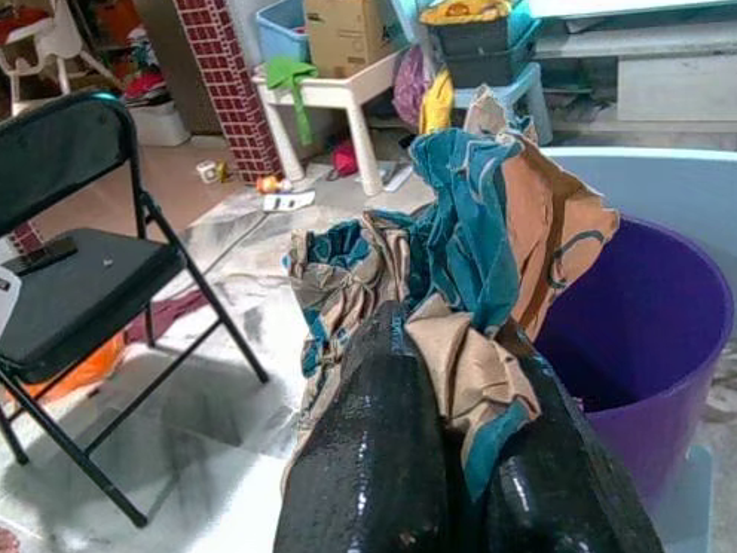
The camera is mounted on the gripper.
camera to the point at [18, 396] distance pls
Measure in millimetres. approximately 1005 millimetres
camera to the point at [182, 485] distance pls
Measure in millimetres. approximately 1191 millimetres
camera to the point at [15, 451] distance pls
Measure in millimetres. approximately 1319 millimetres
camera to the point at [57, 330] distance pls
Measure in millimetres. approximately 1045 millimetres
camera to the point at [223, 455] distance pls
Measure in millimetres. approximately 1226 millimetres
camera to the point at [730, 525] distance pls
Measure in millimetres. approximately 882 millimetres
